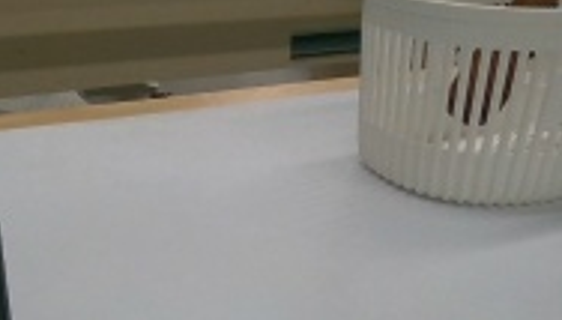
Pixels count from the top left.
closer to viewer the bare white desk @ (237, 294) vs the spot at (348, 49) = the bare white desk @ (237, 294)
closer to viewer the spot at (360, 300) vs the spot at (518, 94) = the spot at (360, 300)
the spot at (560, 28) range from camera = 299 millimetres
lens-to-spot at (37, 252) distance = 287 millimetres
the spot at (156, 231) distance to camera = 308 millimetres
